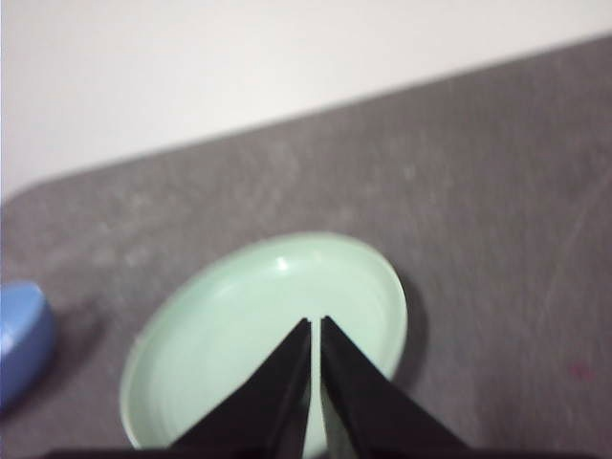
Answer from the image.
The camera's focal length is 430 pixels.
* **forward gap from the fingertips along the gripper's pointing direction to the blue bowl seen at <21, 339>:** 17.5 cm
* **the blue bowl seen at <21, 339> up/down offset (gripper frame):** Down: 12.8 cm
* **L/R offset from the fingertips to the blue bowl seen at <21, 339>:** Left: 22.5 cm
